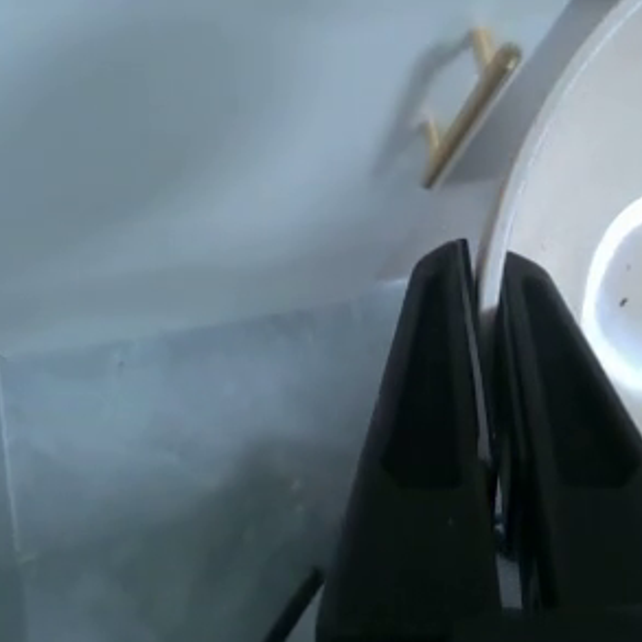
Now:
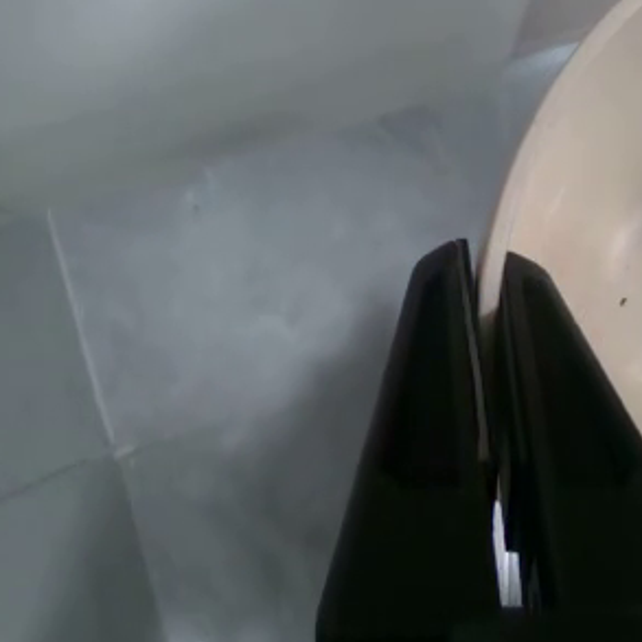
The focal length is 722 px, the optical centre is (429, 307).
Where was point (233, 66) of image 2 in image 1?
[205, 284]
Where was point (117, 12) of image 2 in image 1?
[168, 261]
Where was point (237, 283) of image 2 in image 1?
[145, 424]
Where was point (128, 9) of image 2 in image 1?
[174, 260]
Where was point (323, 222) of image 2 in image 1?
[218, 382]
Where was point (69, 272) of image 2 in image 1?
[5, 406]
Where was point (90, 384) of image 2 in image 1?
[8, 499]
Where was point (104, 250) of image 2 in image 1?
[39, 391]
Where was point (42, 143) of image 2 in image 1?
[61, 316]
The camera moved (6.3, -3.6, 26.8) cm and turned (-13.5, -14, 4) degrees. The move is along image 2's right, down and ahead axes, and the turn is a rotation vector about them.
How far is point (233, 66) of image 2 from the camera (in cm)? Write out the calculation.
Same point in image 1: (205, 284)
Lens distortion: small
Corrected for the turn = (205, 284) rotated by (13.5, 14, -4) degrees = (378, 123)
Shift in x = 378 − 233 = 145 px
Pixels from centre = 378 − 429 = -51 px
Depth = (focal length × move right − pixels from centre × move ahead) / shift = (722 × 6.3 − (-51) × 26.8) / 145 = (4548.6 − (-1366.8)) / 145 = 5915.4 / 145 = 40.8 cm
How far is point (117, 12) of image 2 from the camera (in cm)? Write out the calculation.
Same point in image 1: (168, 261)
Lens distortion: small
Corrected for the turn = (168, 261) rotated by (13.5, 14, -4) degrees = (341, 104)
Shift in x = 341 − 117 = 224 px
Pixels from centre = 341 − 429 = -88 px
Depth = (focal length × move right − pixels from centre × move ahead) / shift = (722 × 6.3 − (-88) × 26.8) / 224 = (4548.6 − (-2358.4)) / 224 = 6907 / 224 = 30.8 cm
